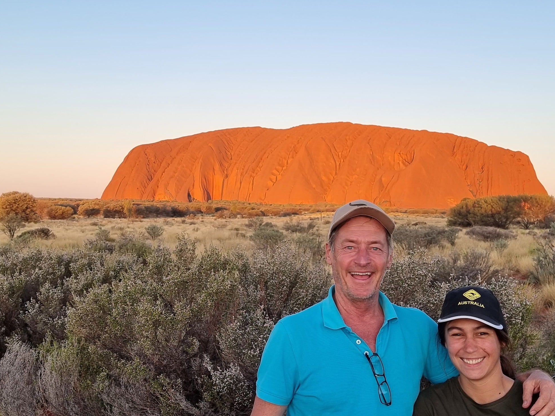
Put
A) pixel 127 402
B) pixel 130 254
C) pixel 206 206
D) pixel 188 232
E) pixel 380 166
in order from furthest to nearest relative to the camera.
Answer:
pixel 380 166 → pixel 206 206 → pixel 188 232 → pixel 130 254 → pixel 127 402

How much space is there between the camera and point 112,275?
18.6 feet

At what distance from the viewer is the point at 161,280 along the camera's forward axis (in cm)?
434

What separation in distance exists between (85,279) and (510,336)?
4.52 meters

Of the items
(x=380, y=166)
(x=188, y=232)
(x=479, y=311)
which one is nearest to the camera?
(x=479, y=311)

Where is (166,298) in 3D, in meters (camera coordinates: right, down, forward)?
(-0.99, 0.81, 3.72)

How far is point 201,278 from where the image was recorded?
159 inches

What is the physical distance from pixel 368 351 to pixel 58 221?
32.4m

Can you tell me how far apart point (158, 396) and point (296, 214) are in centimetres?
4610

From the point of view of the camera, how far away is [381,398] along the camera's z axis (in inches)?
69.1

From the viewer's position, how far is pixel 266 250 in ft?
26.3

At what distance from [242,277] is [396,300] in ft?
5.29

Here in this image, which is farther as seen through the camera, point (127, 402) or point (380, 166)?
point (380, 166)

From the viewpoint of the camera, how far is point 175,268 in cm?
399

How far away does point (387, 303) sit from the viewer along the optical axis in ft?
6.66

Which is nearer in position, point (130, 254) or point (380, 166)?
point (130, 254)

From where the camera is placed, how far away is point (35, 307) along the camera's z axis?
4.68m

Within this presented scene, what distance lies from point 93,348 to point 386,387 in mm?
2587

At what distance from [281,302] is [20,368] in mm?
2377

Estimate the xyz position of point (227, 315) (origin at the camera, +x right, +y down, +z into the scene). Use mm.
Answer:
(-442, 943, 3664)

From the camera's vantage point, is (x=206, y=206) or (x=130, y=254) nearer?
(x=130, y=254)

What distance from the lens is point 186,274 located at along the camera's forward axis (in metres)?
3.80

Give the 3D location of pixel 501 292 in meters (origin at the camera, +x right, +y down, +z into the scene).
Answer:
(1.86, 0.70, 3.45)
